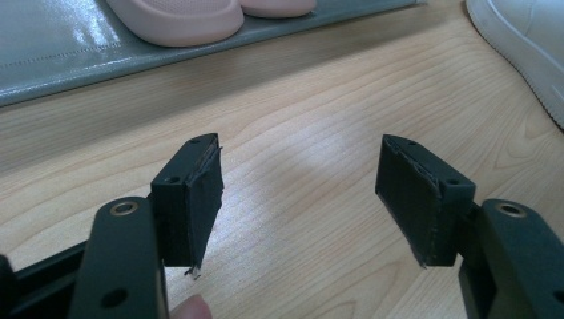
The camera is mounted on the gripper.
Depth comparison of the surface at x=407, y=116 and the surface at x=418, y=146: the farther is the surface at x=407, y=116.
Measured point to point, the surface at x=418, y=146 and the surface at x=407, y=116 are 16.4 cm apart.
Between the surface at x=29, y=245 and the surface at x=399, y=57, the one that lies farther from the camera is the surface at x=399, y=57.
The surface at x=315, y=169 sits 19.6 cm from the camera.
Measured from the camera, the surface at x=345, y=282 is 16.0 cm away.
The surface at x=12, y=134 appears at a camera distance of 15.6 cm.
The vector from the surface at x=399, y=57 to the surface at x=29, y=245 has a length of 32.1 cm.
